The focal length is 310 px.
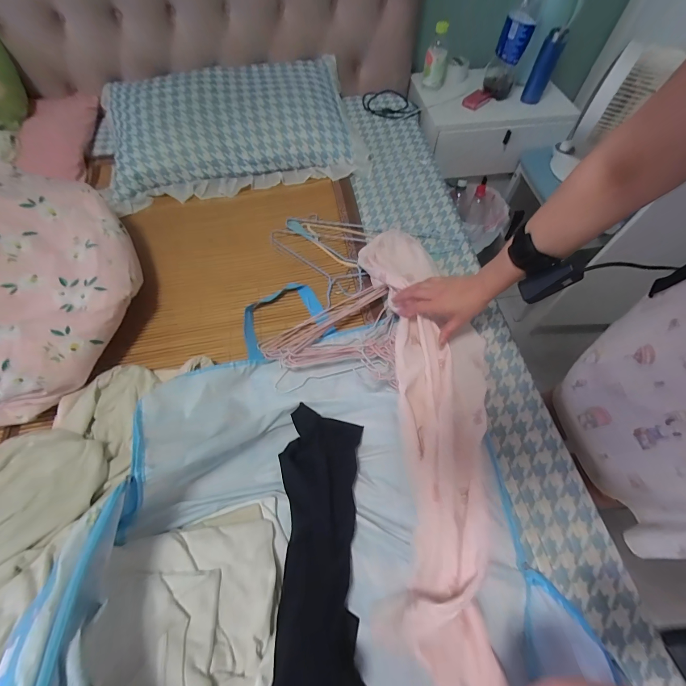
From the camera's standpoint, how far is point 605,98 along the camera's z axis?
0.804 m

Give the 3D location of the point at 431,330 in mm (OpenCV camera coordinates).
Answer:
(171, -25, 607)

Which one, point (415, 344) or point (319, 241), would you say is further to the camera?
point (319, 241)

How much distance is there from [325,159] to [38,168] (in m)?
0.877

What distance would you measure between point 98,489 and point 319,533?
35.9 centimetres

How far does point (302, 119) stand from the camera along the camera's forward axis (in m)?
0.903

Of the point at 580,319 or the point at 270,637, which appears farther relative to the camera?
the point at 580,319

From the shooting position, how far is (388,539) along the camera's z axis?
0.486m

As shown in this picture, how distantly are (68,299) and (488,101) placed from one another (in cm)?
136.0

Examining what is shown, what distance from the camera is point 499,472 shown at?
1.733ft

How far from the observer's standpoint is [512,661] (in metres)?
0.410

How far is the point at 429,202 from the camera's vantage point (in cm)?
87.4

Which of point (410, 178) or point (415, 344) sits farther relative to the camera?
point (410, 178)

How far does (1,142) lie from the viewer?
2.927 ft

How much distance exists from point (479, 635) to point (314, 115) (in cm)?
119.0

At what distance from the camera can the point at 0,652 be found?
358 mm

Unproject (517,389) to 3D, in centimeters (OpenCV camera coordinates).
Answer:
(33.2, 8.9, 59.4)

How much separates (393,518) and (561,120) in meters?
1.350

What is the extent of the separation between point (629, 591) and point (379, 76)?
1571mm

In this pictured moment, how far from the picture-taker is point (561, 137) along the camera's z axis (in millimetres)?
1089

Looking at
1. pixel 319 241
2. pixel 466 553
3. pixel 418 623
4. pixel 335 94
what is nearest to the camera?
pixel 418 623

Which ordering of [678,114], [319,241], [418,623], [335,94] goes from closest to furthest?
[678,114] → [418,623] → [319,241] → [335,94]

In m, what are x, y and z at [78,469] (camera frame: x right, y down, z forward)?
(-0.424, 0.202, 0.502)
